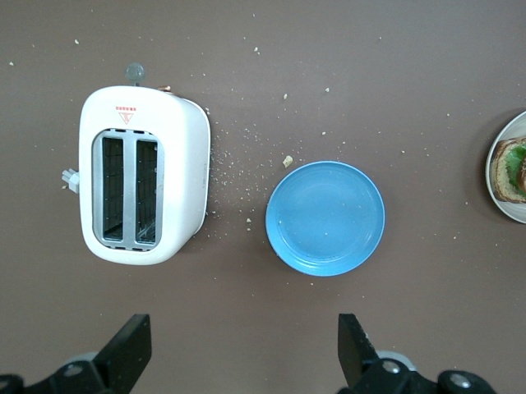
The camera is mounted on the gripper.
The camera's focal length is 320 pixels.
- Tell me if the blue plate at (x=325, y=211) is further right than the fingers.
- yes
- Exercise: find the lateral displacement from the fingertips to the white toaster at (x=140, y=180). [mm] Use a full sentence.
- Taken left-right from the claw, the white toaster at (x=140, y=180) is located 147 millimetres left.
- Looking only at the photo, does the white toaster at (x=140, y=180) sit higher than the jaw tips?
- Yes.
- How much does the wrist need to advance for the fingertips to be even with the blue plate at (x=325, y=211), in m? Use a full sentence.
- Along the gripper's pointing direction, the blue plate at (x=325, y=211) lies ahead of the fingertips by 0.385 metres.
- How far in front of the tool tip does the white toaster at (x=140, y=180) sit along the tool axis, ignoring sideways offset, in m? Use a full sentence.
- The approach-axis offset between the TCP and the white toaster at (x=140, y=180) is 0.240 metres.
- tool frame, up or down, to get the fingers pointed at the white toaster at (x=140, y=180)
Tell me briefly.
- Go up.
